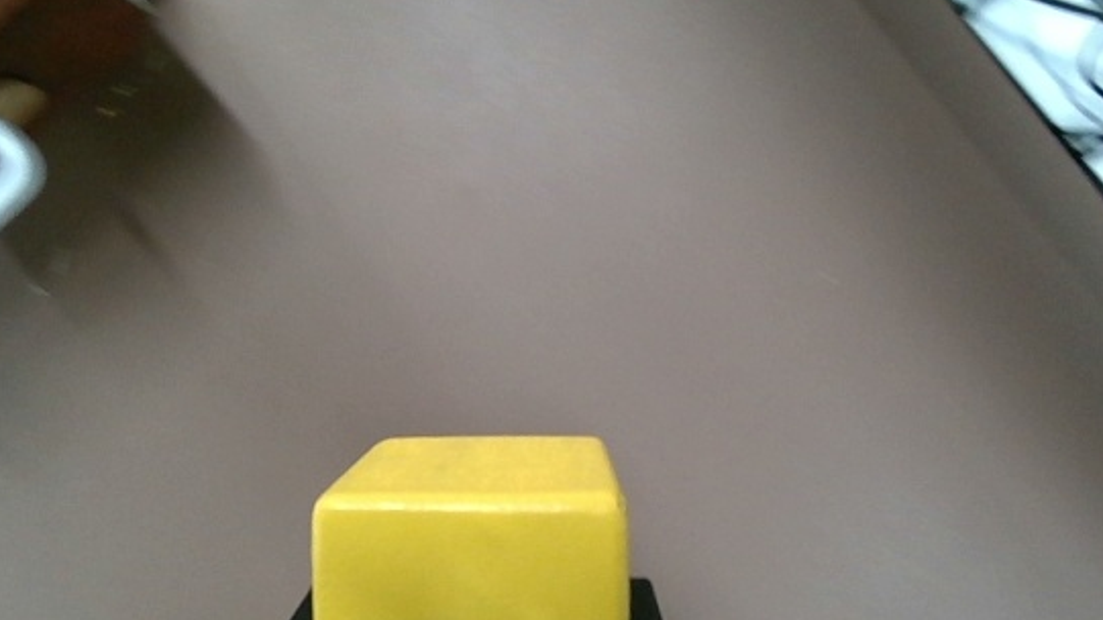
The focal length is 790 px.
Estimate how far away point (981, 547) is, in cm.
49.3
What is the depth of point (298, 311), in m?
0.500
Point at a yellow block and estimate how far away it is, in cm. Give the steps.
Pixel: (469, 555)
Opposite edges: (317, 616), (626, 616)
Apparent size = 626 − 317 = 309 px
Physical size ≈ 4.9 cm
Distance = focal length × physical size / apparent size = 790 × 4.9 / 309 = 12.5 cm
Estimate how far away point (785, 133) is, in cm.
48.5
